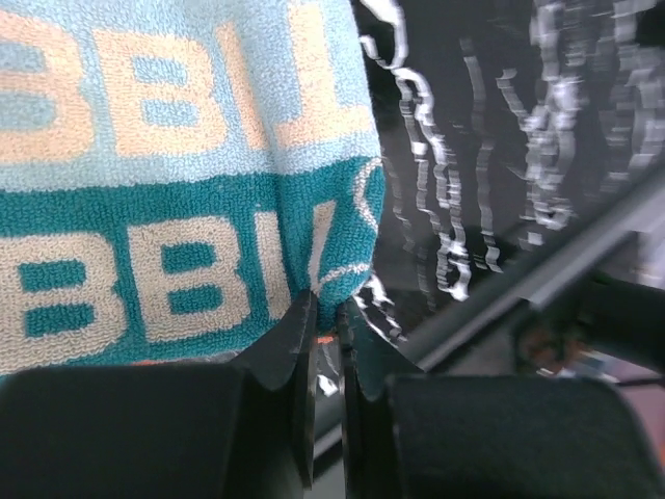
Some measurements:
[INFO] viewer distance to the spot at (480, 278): 27.3 centimetres
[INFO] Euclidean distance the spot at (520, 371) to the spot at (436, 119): 20.7 centimetres
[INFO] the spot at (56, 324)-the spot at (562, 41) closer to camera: The spot at (56, 324)
